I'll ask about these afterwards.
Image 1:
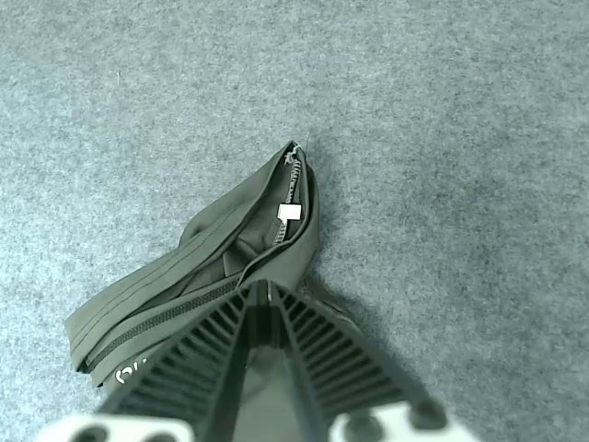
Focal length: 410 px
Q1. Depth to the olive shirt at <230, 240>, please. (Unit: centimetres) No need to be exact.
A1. approx. 28 cm

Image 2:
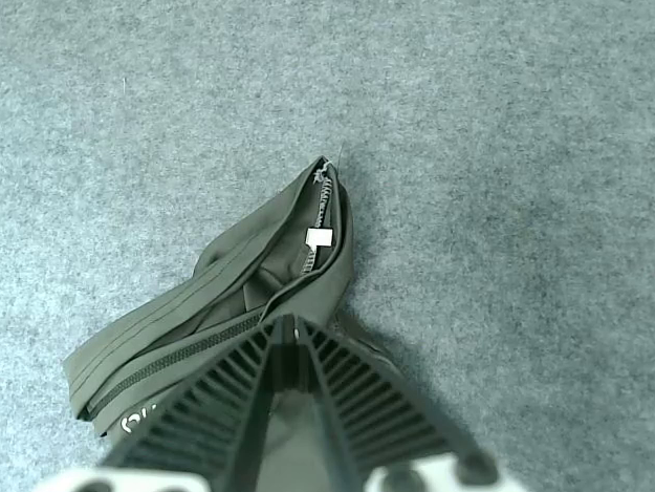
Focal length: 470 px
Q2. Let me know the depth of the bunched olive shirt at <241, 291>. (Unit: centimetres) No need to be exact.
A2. approx. 31 cm

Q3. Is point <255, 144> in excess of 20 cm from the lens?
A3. yes

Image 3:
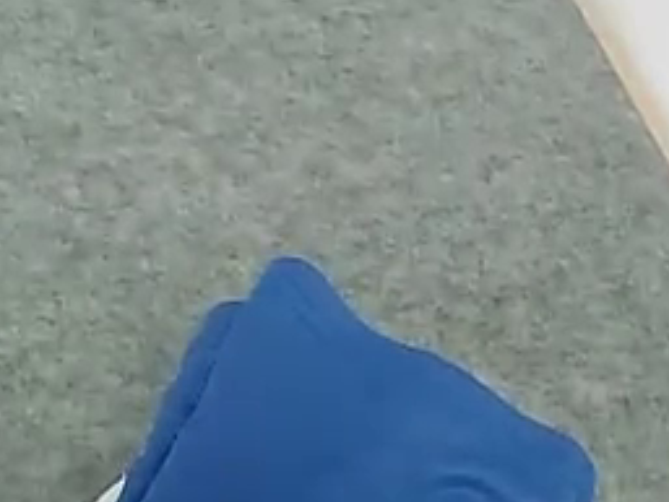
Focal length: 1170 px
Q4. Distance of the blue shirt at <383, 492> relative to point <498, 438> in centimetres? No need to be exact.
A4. approx. 5 cm

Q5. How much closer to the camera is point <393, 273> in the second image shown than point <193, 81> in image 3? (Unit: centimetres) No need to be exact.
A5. 21 cm

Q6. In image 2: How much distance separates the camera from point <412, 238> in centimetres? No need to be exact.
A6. approx. 33 cm

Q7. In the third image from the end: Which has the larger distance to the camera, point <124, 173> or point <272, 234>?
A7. point <124, 173>

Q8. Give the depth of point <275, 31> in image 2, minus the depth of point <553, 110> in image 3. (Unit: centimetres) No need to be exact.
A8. -24 cm

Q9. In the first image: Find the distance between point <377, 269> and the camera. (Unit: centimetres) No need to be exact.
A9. approx. 31 cm

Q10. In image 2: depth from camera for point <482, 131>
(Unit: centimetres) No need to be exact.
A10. approx. 34 cm

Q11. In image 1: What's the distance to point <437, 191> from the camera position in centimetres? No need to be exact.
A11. approx. 32 cm

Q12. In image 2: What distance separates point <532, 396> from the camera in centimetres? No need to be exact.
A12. approx. 29 cm

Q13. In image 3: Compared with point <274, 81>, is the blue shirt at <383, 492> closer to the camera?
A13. yes

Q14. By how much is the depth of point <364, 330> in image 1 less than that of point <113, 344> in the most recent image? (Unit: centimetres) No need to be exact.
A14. 12 cm

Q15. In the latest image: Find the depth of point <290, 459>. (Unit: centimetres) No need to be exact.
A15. approx. 39 cm

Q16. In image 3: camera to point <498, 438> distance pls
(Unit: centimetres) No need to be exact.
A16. approx. 41 cm

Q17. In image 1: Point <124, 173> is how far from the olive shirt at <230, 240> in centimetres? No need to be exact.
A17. approx. 14 cm

